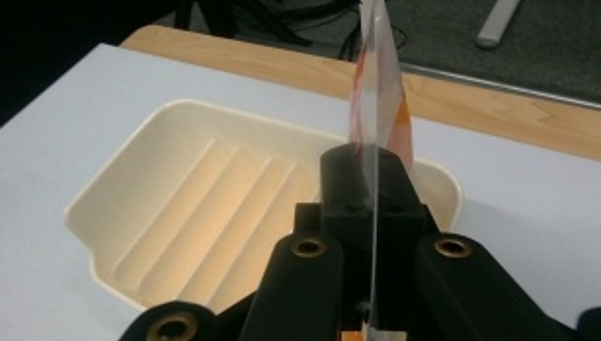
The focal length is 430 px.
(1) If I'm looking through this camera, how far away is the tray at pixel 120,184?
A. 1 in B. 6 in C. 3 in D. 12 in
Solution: D
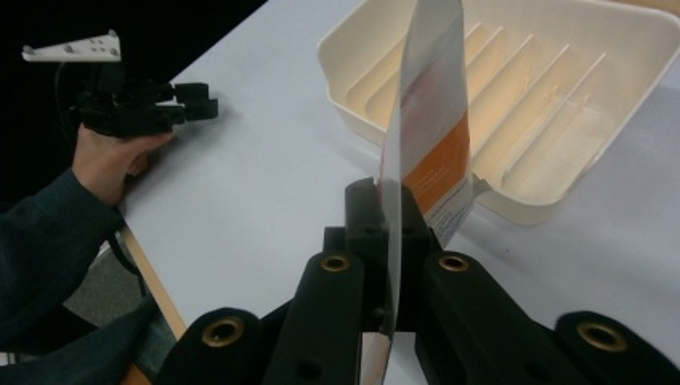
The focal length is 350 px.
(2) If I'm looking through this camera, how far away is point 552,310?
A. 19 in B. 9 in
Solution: B
